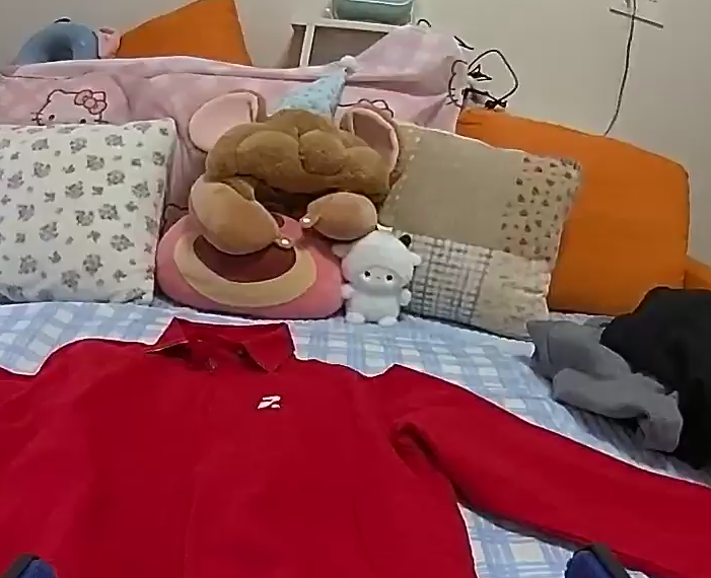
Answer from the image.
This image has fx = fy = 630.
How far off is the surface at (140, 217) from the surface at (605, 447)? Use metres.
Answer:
Best guess: 0.865 metres.
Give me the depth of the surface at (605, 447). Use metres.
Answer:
I'd say 0.695 metres.
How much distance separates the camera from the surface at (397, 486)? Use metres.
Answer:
About 0.528 metres.
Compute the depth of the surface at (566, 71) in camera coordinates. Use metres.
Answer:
It's 1.497 metres away.
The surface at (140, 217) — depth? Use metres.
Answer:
Roughly 1.101 metres from the viewpoint.
